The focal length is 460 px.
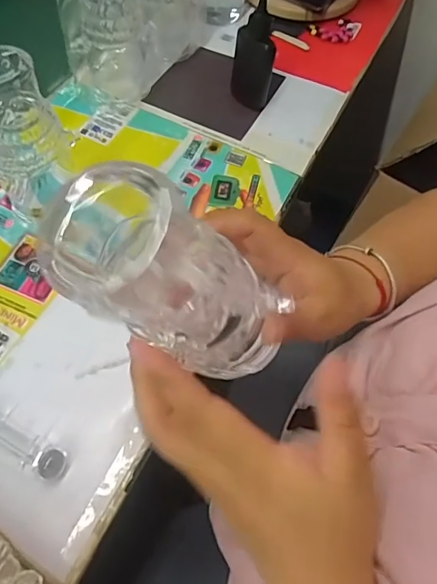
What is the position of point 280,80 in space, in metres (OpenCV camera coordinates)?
(0.084, -0.288, 0.580)

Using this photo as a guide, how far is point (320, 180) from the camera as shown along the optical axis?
1.061 metres

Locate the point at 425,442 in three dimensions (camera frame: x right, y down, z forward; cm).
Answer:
(11.1, 7.7, 26.8)

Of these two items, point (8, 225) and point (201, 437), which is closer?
point (201, 437)

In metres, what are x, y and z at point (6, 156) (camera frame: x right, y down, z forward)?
(-0.183, -0.119, 0.372)

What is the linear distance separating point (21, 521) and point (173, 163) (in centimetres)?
36.3

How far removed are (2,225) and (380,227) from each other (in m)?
0.374

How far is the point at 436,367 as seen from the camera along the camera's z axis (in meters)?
0.278

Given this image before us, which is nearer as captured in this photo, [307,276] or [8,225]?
[307,276]

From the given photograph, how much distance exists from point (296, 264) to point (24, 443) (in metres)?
0.255

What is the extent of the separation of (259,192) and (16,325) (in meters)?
0.284

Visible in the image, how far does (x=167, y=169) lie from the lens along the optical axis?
0.510 m

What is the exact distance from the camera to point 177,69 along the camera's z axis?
1.929 ft

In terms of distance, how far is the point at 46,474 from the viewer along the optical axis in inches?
14.17

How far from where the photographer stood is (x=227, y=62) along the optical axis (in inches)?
23.66

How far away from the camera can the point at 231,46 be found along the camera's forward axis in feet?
1.995

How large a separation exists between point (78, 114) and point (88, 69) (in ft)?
0.182

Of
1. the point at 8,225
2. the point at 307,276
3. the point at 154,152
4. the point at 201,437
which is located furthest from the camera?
the point at 154,152

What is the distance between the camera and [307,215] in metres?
0.959

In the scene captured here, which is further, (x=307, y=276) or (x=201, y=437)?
(x=307, y=276)

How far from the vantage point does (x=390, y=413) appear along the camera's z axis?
11.46 inches

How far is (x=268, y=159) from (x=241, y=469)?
0.385 m

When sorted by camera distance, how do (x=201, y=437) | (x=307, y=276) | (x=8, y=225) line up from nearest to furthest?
1. (x=201, y=437)
2. (x=307, y=276)
3. (x=8, y=225)
